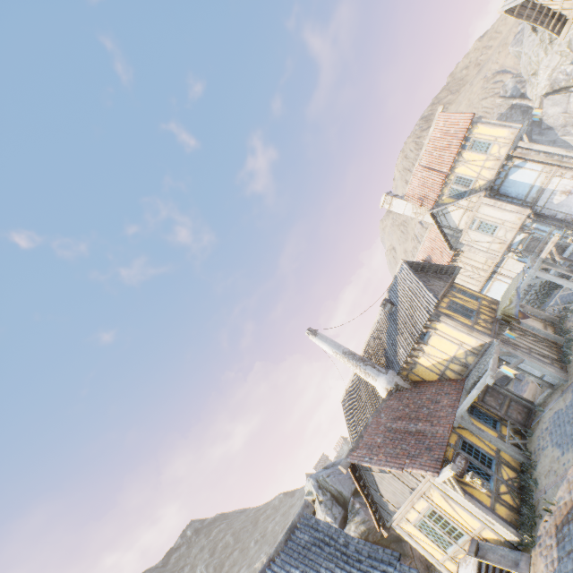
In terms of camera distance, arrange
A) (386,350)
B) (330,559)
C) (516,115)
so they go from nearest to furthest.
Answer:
(330,559) → (386,350) → (516,115)

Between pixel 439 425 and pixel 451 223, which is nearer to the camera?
pixel 439 425

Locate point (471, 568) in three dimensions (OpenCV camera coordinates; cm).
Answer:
(633, 964, 980)

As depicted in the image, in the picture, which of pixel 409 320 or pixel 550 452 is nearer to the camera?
pixel 550 452

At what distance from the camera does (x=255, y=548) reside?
72.7 metres

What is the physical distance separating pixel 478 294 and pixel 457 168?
393 inches

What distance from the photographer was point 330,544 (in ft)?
27.9

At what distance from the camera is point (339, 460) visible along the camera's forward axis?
21578 millimetres

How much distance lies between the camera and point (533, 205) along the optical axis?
2008 cm

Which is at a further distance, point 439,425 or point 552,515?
point 439,425

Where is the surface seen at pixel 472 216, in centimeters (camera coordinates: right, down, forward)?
(1398, -529, 2156)

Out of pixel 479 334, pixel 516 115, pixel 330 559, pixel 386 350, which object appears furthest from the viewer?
pixel 516 115

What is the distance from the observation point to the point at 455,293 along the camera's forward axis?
58.2 feet

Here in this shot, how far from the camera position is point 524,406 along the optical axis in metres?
13.6

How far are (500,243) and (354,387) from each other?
1532 cm

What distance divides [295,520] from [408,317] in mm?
11469

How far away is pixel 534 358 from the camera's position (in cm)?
1313

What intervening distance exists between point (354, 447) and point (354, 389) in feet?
31.1

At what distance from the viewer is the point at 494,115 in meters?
49.0

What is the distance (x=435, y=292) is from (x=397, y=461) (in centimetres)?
945

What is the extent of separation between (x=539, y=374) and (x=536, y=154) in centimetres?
4835

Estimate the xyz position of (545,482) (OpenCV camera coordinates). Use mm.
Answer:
(9054, 6833, 10008)

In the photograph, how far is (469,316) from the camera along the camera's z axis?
50.6 ft
